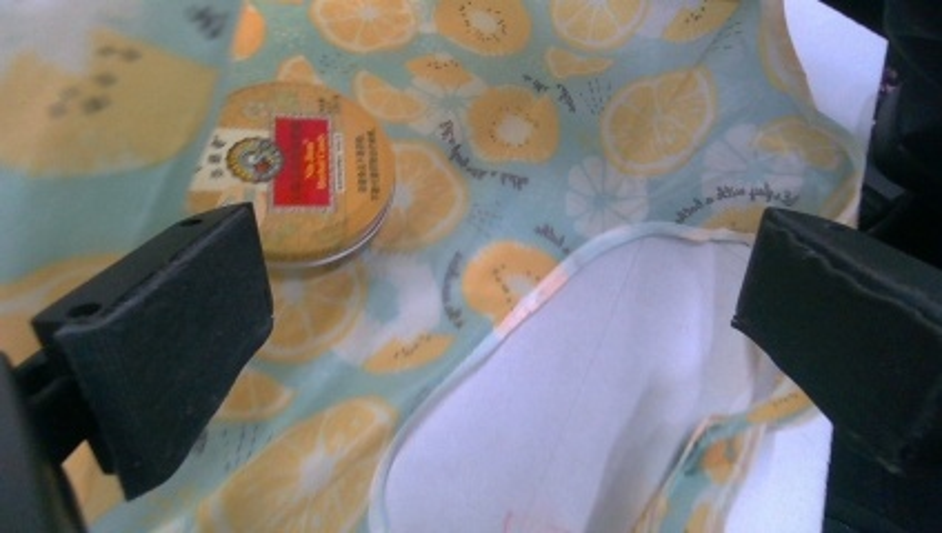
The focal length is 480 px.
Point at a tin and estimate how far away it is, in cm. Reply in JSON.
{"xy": [294, 167], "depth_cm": 16.5}
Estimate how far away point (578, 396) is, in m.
0.182
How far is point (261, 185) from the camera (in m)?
0.159
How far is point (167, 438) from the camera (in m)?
0.065
